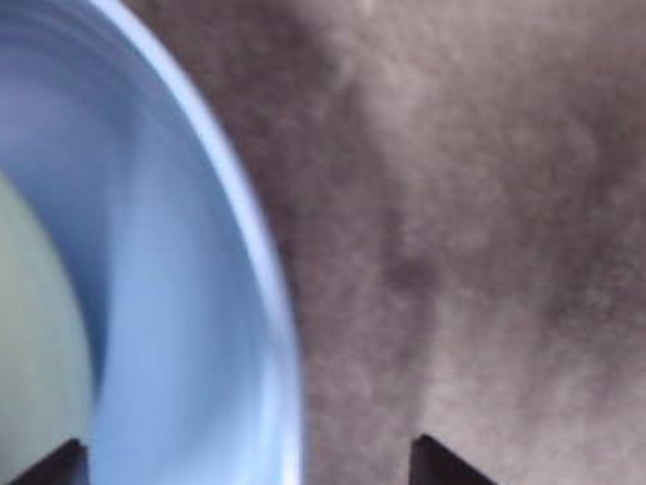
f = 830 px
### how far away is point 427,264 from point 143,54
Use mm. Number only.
64

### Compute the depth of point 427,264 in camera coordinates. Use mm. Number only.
153

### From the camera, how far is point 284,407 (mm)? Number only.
153

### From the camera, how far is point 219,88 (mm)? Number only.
169

